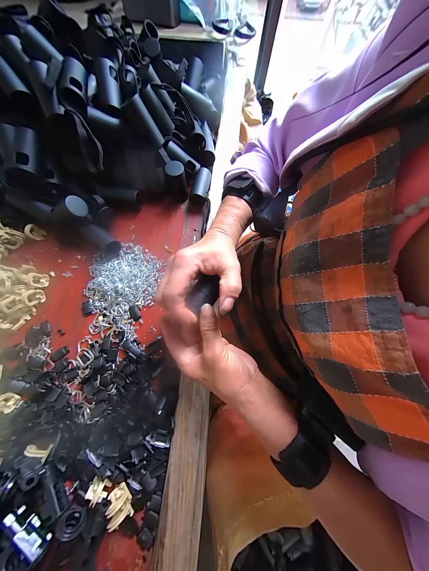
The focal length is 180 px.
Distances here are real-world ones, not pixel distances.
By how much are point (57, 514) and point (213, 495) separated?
0.240 meters

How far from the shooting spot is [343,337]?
0.132 m

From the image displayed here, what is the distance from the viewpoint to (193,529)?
7.91 inches

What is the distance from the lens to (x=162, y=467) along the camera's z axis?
22.5 centimetres

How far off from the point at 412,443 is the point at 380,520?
10.0 centimetres

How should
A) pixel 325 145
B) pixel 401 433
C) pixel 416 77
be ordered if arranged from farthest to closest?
pixel 325 145
pixel 401 433
pixel 416 77

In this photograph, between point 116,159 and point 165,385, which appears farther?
point 116,159

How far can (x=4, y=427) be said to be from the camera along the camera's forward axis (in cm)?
23.0

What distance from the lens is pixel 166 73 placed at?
0.312m

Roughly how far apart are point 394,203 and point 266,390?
18.7 cm

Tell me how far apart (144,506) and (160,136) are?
510 millimetres

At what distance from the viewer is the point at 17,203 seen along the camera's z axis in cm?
29.1

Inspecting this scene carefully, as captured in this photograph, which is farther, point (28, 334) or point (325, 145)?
point (28, 334)

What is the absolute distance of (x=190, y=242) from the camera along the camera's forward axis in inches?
12.77

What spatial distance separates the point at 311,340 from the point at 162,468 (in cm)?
24.1

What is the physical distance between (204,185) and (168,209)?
0.263ft

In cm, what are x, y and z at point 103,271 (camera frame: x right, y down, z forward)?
(-18.0, -2.3, 29.6)

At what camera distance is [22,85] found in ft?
0.868

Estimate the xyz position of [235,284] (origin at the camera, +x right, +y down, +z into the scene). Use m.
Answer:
(0.019, -0.001, 0.167)

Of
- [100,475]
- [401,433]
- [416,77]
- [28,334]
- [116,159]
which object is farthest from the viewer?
[116,159]

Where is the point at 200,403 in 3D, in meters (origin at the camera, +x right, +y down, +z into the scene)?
(-0.018, 0.153, 0.238)

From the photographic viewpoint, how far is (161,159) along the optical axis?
0.997ft

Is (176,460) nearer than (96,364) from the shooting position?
Yes
